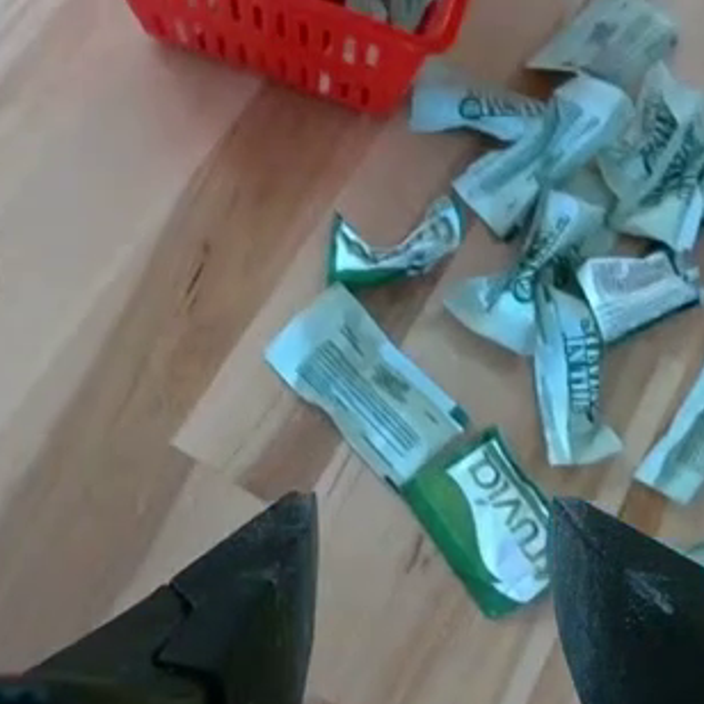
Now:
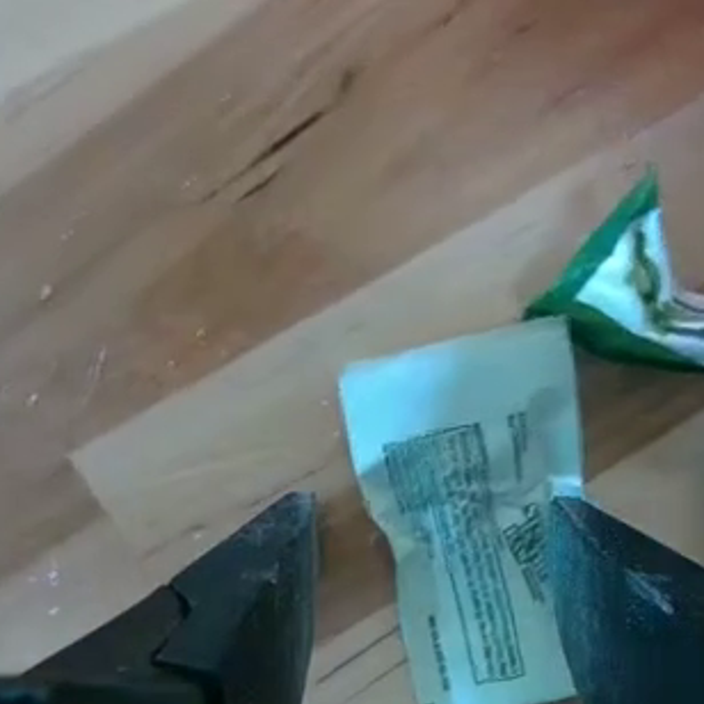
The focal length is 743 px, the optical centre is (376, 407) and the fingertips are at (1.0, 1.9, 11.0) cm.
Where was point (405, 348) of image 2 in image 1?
[283, 327]
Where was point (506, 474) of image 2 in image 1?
[355, 356]
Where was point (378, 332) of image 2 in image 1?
[270, 331]
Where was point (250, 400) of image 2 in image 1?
[233, 384]
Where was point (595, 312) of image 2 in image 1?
[347, 271]
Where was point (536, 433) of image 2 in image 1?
[358, 333]
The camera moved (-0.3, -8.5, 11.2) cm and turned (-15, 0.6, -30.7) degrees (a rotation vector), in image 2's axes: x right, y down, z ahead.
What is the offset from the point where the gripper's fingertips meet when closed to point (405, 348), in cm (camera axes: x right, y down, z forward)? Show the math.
Match in image 1: (283, 327)
Lens distortion: small
Without the rotation = (283, 327) rotated by (15, -0.6, 30.7) degrees = (380, 87)
Shift in y = 87 - 348 = -261 px
Pixels from centre = 87 - 407 = -320 px
Depth = (focal length × move down - pixels from centre × move ahead) / shift = (743 × (-8.5) - (-320) × 11.2) / (-261) = (-6315.5 - (-3584)) / (-261) = -2731.5 / (-261) = 10.5 cm
Right of the camera = (x - centre x) × depth / focal length = (405 - 376) × 10.5 / 743 = 0.4 cm
Down from the camera = (y - centre y) × depth / focal length = (348 - 407) × 10.5 / 743 = -0.8 cm
From the fingertips = (right, down, depth) - fingertips = (0.4, -0.8, 10.5) - (1.0, 1.9, 11.0) = (-0.6, -2.7, -0.5) cm
Between the fingers? no
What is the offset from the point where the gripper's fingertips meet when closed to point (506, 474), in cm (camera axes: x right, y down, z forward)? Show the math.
Match in image 1: (355, 356)
Lens distortion: small
Without the rotation = (355, 356) rotated by (15, -0.6, 30.7) degrees = (430, 156)
Shift in y = 156 - 474 = -318 px
Pixels from centre = 156 - 407 = -251 px
Depth = (focal length × move down - pixels from centre × move ahead) / shift = (743 × (-8.5) - (-251) × 11.2) / (-318) = (-6315.5 - (-2811.2)) / (-318) = -3504.3 / (-318) = 11.0 cm
Right of the camera = (x - centre x) × depth / focal length = (506 - 376) × 11.0 / 743 = 1.9 cm
Down from the camera = (y - centre y) × depth / focal length = (474 - 407) × 11.0 / 743 = 1.0 cm
From the fingertips = (right, down, depth) - fingertips = (1.9, 1.0, 11.0) - (1.0, 1.9, 11.0) = (0.9, -0.9, 0.0) cm
Between the fingers? yes
